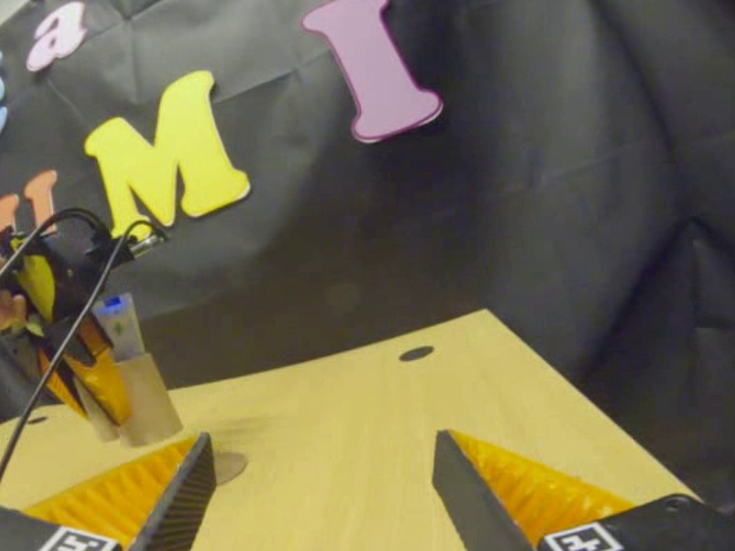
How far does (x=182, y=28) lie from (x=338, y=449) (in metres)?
0.981

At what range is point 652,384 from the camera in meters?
0.632

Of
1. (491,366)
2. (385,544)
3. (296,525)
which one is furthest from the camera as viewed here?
(491,366)

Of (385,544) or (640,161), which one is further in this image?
(640,161)

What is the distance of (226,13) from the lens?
0.763 m

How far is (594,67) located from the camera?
0.588 metres

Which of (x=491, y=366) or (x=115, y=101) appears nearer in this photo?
(x=491, y=366)

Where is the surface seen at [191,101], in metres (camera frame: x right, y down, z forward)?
(-0.349, -0.395, 0.783)

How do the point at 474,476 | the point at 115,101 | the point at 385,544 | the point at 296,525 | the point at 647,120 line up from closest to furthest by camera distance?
1. the point at 474,476
2. the point at 385,544
3. the point at 296,525
4. the point at 647,120
5. the point at 115,101

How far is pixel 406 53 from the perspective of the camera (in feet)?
2.156

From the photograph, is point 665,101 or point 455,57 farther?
point 455,57

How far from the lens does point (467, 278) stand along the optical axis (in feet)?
2.379

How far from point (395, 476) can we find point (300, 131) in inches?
24.60

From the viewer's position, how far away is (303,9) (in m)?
0.708

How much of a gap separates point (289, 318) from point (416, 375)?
1.063ft

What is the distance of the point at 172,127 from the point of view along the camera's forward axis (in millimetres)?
799

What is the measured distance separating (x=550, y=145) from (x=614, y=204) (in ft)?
0.482

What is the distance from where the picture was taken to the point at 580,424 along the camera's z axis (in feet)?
0.941

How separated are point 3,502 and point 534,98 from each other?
1021 mm

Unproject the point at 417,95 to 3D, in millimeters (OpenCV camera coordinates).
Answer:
(86, -322, 656)

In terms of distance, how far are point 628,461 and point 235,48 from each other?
3.079 feet

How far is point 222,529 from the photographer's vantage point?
0.281 meters

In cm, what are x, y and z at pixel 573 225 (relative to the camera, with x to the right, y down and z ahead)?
(32.6, -8.3, 64.6)
